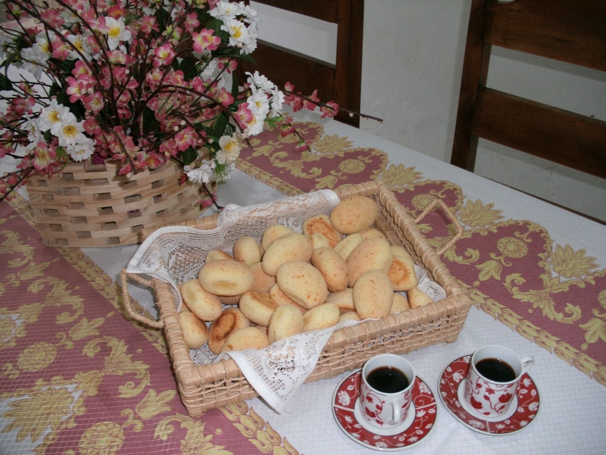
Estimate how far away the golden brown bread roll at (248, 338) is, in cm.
71.3
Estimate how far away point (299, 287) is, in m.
0.761
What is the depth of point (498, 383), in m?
0.685
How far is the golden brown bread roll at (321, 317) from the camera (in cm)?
73.2
